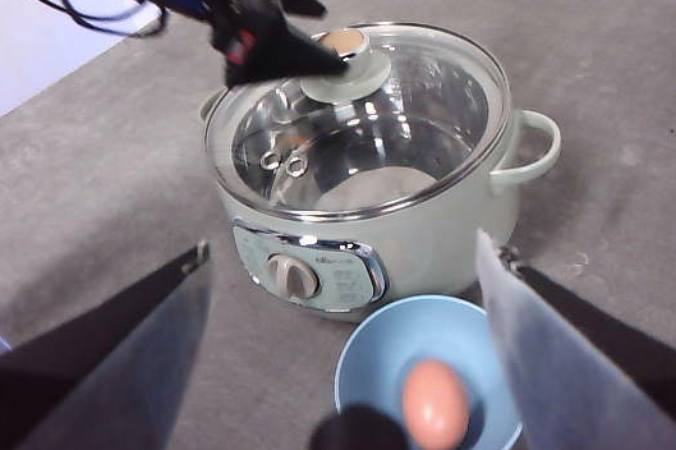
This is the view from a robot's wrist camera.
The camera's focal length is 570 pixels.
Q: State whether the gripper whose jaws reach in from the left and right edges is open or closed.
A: The gripper is open.
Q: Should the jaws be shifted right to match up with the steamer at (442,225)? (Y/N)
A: Y
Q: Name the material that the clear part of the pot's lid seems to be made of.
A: Glass
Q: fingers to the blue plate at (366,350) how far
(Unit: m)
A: It measures 0.284 meters.
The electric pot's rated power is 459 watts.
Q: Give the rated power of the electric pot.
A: 459 watts
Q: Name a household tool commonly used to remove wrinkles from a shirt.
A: An iron
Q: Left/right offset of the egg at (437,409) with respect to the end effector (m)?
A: Roughly 0.055 meters right.
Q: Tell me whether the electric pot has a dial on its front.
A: Yes, it does.
